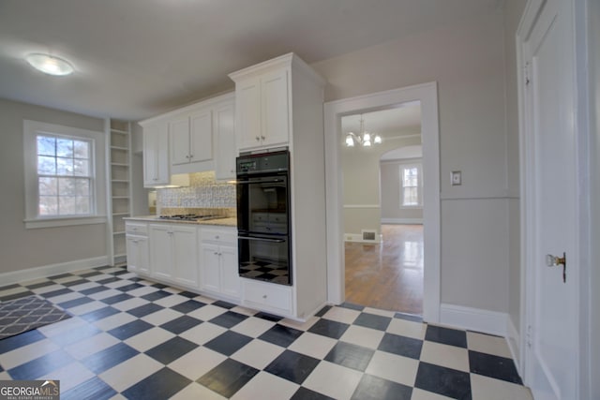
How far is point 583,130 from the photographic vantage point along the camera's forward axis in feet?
2.71

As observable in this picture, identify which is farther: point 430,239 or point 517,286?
point 430,239

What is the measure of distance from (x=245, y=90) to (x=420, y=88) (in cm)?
167

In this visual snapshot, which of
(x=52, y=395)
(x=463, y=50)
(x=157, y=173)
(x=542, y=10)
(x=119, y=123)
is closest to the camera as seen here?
(x=542, y=10)

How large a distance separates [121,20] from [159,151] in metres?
1.96

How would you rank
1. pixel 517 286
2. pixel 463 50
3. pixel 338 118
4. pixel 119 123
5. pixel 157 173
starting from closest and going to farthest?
1. pixel 517 286
2. pixel 463 50
3. pixel 338 118
4. pixel 157 173
5. pixel 119 123

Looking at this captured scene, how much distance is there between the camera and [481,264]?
221 cm

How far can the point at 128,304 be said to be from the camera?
9.48 ft

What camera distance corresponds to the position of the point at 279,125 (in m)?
2.41

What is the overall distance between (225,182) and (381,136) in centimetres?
424

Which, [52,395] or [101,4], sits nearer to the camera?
[52,395]

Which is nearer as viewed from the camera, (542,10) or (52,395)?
(542,10)

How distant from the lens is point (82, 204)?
455 cm

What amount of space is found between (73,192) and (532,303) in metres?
6.01

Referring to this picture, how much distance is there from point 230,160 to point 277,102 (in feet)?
3.31

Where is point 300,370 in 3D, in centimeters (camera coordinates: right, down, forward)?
(0, 115, 176)

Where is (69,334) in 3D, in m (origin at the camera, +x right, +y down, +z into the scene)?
(-2.00, 1.17, 2.26)

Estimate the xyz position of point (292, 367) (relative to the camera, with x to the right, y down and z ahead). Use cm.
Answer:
(-5, 115, 179)

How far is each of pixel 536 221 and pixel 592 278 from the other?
820mm

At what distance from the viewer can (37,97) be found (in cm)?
372

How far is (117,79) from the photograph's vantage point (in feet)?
10.6

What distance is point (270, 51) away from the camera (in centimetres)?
272

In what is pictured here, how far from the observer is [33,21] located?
7.03 feet
